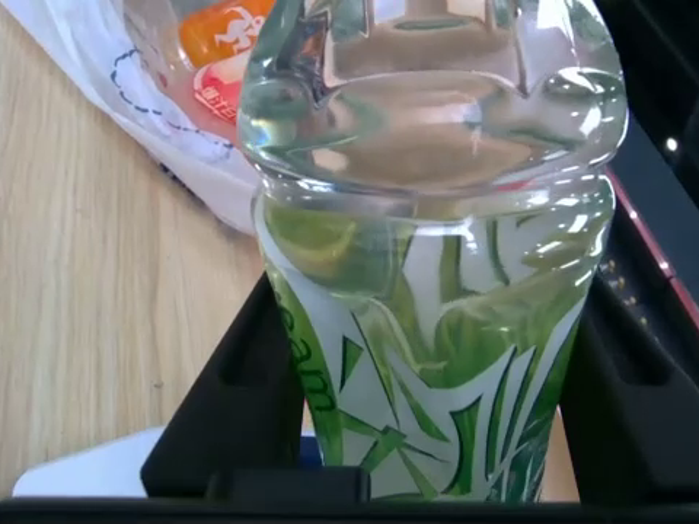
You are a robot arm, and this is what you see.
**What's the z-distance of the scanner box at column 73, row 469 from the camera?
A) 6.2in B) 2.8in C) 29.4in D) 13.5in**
A

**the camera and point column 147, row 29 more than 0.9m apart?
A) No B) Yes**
A

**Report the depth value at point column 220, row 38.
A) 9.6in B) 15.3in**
B

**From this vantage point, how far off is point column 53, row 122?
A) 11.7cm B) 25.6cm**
B

